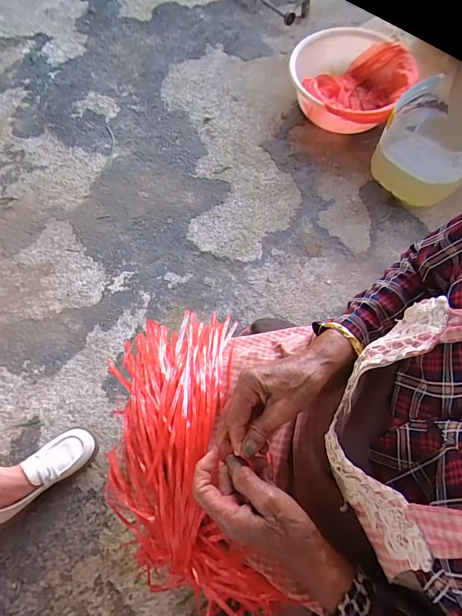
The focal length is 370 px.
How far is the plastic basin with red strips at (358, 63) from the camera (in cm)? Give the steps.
Opposite edges: (291, 78), (418, 78)
Physical size ≈ 38.6 cm
Apparent size = 418 - 291 = 127 px
Distance from the camera = focal length * physical size / apparent size = 370 * 38.6 / 127 = 112.5 cm
